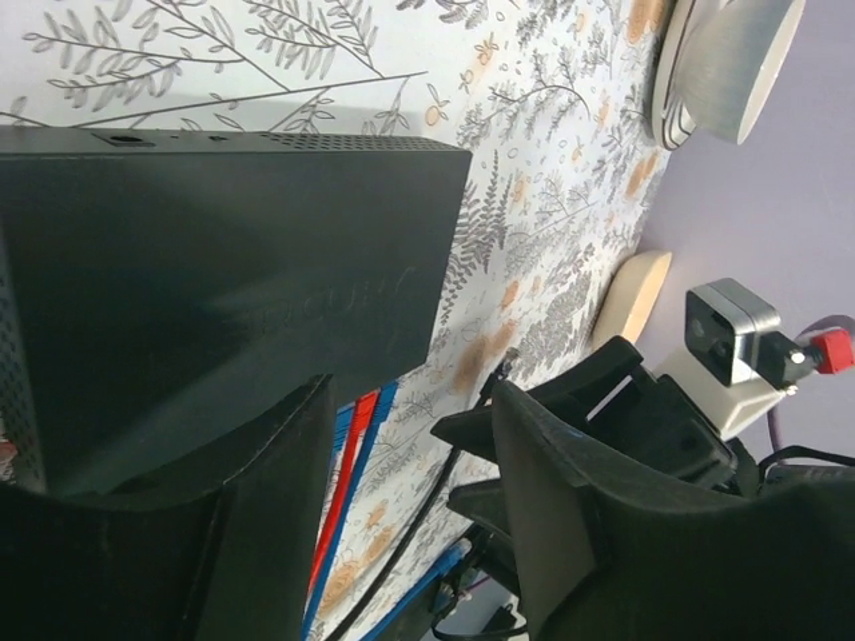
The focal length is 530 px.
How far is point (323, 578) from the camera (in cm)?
30.4
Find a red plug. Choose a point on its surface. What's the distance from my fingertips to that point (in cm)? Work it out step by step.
Where the fingertips would meet: at (412, 389), depth ≈ 14.9 cm
Red plug: at (832, 343), depth ≈ 24.1 cm
Ahead = object depth − fingertip depth = 24.1 − 14.9 = 9.2 cm
Right of the fingertips ≈ 19.5 cm
Down from the fingertips ≈ -0.9 cm
Distance = √(ahead² + right² + down²) = √(9.2² + 19.5² + (-0.9)²) = 21.6 cm
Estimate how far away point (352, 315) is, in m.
0.187
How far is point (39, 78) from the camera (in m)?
0.109
